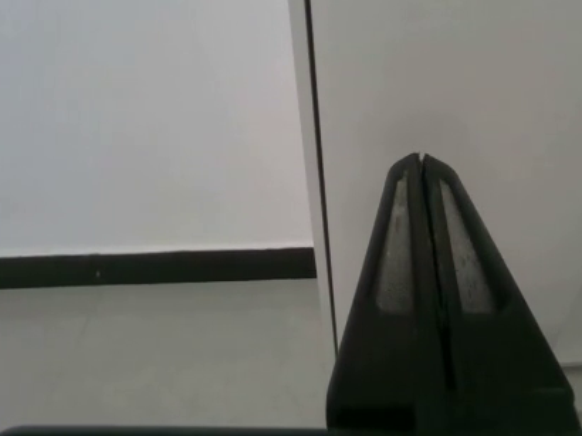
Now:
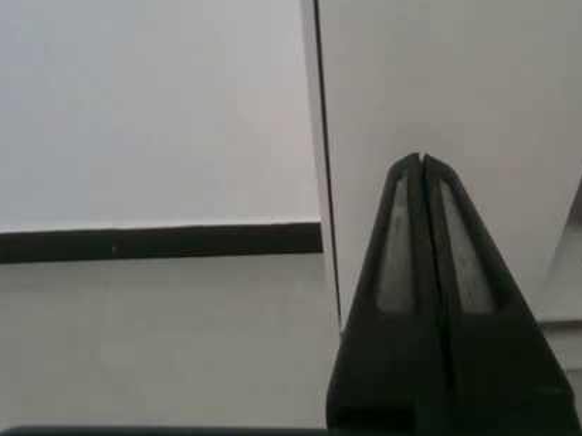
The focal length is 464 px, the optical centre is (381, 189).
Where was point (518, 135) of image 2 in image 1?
[541, 180]
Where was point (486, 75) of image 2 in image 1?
[506, 116]
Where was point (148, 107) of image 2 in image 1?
[131, 128]
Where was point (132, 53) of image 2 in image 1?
[113, 71]
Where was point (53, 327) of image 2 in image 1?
[29, 361]
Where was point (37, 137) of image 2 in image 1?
[12, 158]
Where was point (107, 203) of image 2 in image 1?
[89, 228]
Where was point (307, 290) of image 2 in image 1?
[303, 321]
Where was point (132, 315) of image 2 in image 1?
[115, 348]
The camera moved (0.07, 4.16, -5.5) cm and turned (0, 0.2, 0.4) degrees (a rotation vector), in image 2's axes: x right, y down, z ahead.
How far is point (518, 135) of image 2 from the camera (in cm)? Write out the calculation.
In image 1: (541, 180)
Lens distortion: small
Corrected for the turn = (541, 180) rotated by (0, -0.2, -0.4) degrees = (539, 179)
Shift in y = 179 − 135 = 44 px
Pixels from centre = 179 − 189 = -10 px
Depth = (focal length × move down − pixels from centre × move ahead) / shift = (464 × 4.16 − (-10) × (-5.5)) / 44 = (1930.24 − 55) / 44 = 1875.24 / 44 = 42.6 cm
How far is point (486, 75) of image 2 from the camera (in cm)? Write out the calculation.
In image 1: (506, 116)
Lens distortion: small
Corrected for the turn = (506, 116) rotated by (0, -0.2, -0.4) degrees = (504, 115)
Shift in y = 115 − 75 = 40 px
Pixels from centre = 115 − 189 = -74 px
Depth = (focal length × move down − pixels from centre × move ahead) / shift = (464 × 4.16 − (-74) × (-5.5)) / 40 = (1930.24 − 407) / 40 = 1523.24 / 40 = 38.1 cm
